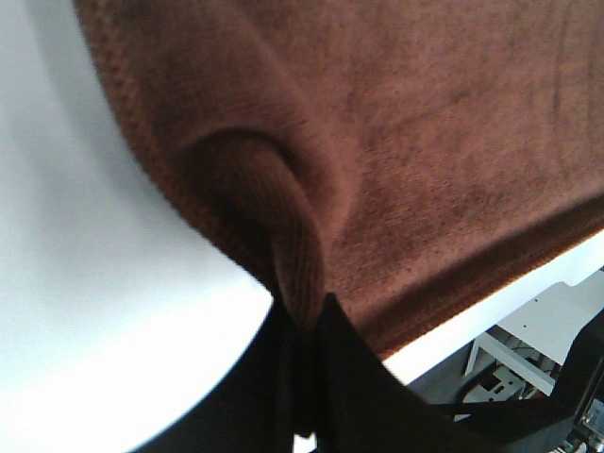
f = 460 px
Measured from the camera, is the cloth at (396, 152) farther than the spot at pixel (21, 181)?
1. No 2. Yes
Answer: 2
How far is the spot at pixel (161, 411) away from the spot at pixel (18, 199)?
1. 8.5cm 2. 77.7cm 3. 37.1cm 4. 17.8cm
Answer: 1
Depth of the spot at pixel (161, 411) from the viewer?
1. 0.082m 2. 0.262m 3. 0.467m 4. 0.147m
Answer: 4
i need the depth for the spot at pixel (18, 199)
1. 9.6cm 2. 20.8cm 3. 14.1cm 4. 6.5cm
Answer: 1
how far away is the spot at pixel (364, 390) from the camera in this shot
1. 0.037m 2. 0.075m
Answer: 2
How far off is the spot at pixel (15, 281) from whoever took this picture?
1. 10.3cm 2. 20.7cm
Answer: 1
